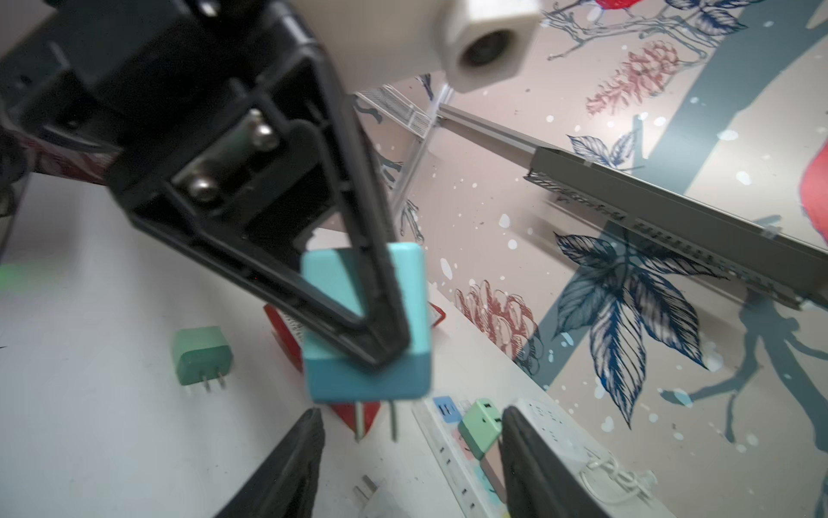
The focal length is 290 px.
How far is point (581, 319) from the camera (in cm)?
62.1
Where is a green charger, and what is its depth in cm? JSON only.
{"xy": [201, 355], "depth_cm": 27.2}
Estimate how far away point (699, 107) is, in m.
0.537
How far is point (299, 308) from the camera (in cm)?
8.3
